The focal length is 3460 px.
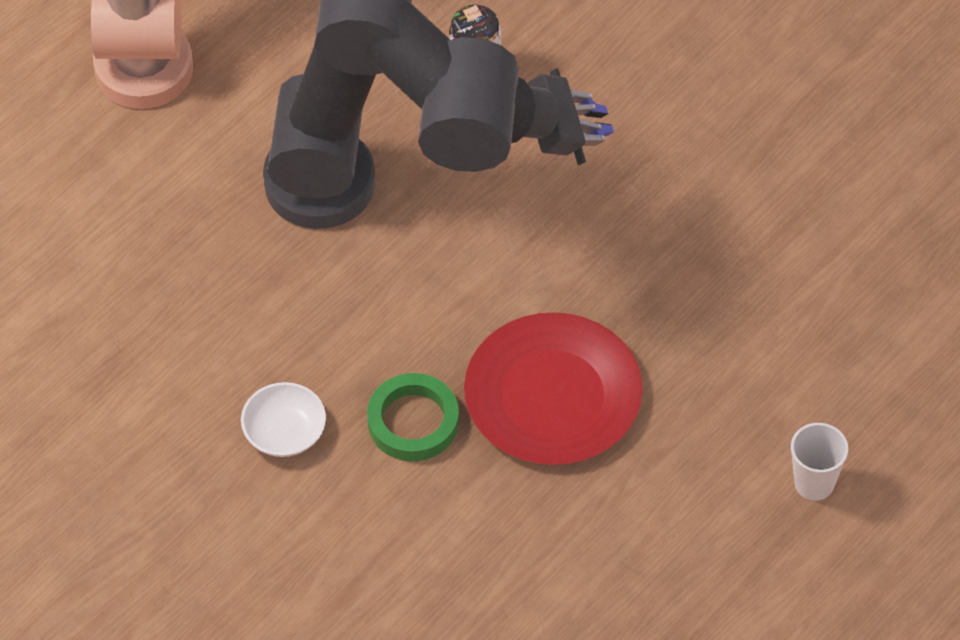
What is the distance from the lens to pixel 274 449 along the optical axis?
4.128 meters

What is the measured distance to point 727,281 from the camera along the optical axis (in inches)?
167.65

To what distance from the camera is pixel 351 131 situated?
420.9cm

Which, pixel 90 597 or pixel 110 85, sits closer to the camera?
pixel 90 597

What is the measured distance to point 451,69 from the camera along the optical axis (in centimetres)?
396.0

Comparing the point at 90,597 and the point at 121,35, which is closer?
the point at 90,597

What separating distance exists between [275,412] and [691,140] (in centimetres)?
65.2

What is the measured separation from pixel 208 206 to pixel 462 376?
1.333 ft

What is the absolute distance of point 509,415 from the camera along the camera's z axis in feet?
13.626

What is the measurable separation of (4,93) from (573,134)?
80.0 cm

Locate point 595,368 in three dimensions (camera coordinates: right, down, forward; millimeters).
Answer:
(140, 59, 4187)

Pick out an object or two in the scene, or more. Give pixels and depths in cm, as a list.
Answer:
- bowl (283,419): 415.3 cm
- cup (817,459): 409.9 cm

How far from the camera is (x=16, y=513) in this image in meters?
4.092

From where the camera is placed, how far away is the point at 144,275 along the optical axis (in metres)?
4.272

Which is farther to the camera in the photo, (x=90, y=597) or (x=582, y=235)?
(x=582, y=235)

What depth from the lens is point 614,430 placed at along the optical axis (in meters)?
4.128

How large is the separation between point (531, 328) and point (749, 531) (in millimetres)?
375

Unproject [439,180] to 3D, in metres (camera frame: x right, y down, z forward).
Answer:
(-0.051, -0.175, 4.345)
